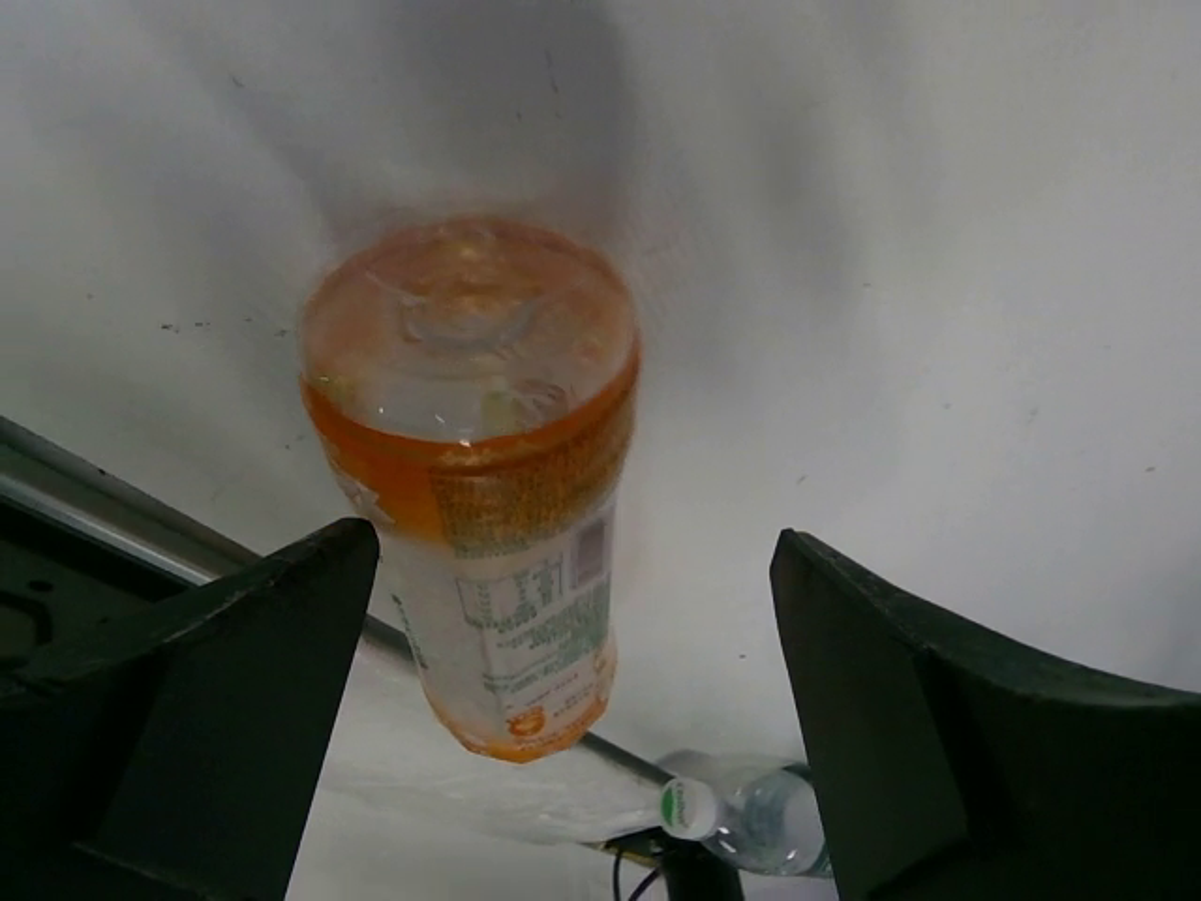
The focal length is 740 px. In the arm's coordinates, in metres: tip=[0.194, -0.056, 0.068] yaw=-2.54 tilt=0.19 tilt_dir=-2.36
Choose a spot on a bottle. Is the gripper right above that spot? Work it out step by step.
Bottle: at (470, 346)
Where the gripper would land: (566, 516)
Offset right in the image ≈ -0.015 m
Offset up in the image ≈ 0.027 m
Image right, in the arm's axes = (cos(yaw), sin(yaw)) = (cos(-2.54), sin(-2.54)) = (-0.824, -0.566)
Image up, in the arm's axes = (-sin(yaw), cos(yaw)) = (0.566, -0.824)
Move = offset right * image right + offset up * image up = -0.015 * (-0.824, -0.566) + 0.027 * (0.566, -0.824) = (0.028, -0.014) m
Target = tip + move = (0.194, -0.056) + (0.028, -0.014) = (0.222, -0.070) m
Distance to move = sqrt(0.028^2 + (-0.014)^2) = 0.031 m
Lined up (within 0.02 m)? 0.031 >= 0.02, so no
